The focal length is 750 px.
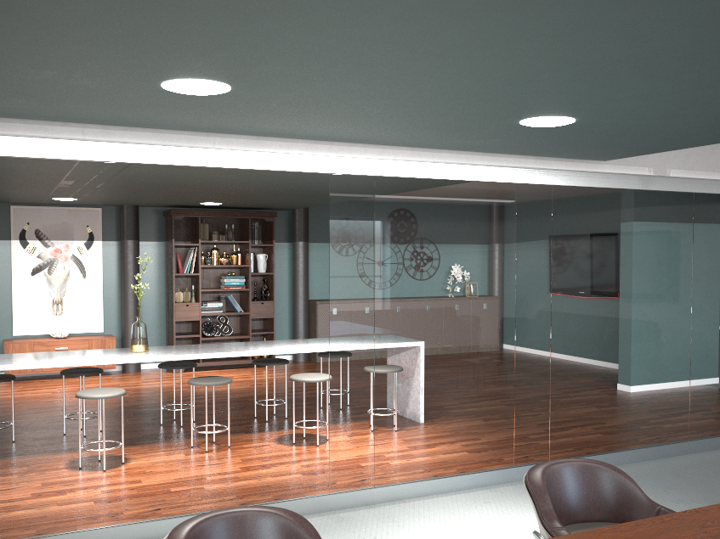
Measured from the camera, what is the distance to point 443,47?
222 centimetres

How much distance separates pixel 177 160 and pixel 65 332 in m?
6.02

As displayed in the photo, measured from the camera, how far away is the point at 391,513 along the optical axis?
4.12m

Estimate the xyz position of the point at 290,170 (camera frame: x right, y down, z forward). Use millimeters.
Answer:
(-371, -529, 4035)

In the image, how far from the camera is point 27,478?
480 centimetres

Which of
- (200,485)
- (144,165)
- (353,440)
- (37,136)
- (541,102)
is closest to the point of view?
(541,102)

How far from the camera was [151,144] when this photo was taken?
146 inches

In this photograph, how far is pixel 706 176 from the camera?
17.4ft

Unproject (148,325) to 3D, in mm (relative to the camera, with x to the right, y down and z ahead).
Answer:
(-2659, 706, 9467)

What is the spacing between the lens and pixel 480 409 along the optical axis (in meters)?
4.61

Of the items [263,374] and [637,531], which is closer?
[637,531]

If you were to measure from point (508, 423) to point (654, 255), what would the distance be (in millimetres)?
1614

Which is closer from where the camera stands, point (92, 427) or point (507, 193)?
point (507, 193)

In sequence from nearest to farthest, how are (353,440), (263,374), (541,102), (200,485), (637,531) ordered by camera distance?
(637,531) < (541,102) < (353,440) < (200,485) < (263,374)

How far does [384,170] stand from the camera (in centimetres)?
428

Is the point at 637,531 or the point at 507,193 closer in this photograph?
the point at 637,531

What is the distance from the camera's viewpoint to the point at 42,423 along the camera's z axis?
6388 mm

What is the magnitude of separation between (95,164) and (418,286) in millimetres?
2333

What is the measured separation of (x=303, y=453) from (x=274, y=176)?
2.09 metres

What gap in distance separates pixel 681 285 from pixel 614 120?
7.86 ft

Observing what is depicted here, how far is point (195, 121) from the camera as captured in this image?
3.44 meters

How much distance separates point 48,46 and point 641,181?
13.3 feet

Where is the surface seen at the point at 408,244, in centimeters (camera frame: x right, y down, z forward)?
(28, -14, 437)
